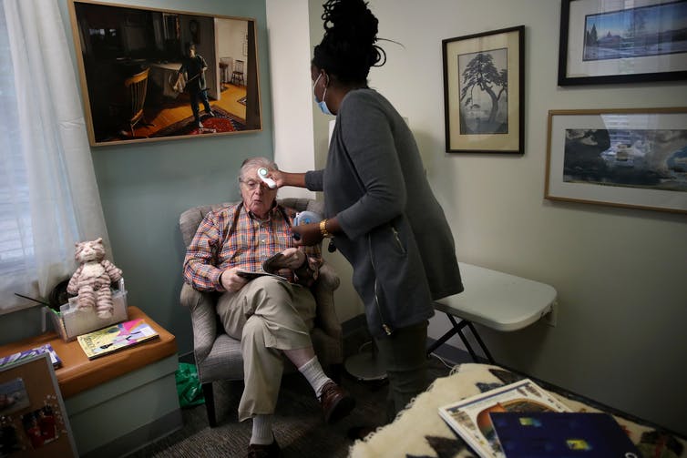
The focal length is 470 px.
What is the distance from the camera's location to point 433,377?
2.49 metres

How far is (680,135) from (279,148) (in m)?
1.95

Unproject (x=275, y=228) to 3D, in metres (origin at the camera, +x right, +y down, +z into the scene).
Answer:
(-0.32, 0.00, 2.26)

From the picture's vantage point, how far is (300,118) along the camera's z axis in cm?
262

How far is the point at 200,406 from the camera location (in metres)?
2.29

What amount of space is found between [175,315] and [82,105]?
3.74ft

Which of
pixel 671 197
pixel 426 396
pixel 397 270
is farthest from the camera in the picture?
pixel 671 197

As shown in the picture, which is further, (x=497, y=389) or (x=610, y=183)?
(x=610, y=183)

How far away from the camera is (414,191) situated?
4.70 ft

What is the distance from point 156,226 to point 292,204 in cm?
70

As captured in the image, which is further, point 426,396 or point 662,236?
point 662,236

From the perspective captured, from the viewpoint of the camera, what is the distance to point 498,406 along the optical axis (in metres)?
1.05

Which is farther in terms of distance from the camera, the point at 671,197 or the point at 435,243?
the point at 671,197

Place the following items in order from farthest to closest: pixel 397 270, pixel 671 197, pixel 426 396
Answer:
pixel 671 197
pixel 397 270
pixel 426 396

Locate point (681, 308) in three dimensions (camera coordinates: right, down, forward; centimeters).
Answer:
(131, 31, 183)

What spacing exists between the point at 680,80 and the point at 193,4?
2.15 m

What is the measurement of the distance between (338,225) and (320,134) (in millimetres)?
1294

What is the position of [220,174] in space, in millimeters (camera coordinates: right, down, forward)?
(-683, -305, 2629)

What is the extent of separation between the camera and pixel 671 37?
1669mm

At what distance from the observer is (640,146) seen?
1806mm

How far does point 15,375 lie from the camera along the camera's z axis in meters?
1.58

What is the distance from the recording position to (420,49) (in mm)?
2418

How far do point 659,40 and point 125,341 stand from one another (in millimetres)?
2331
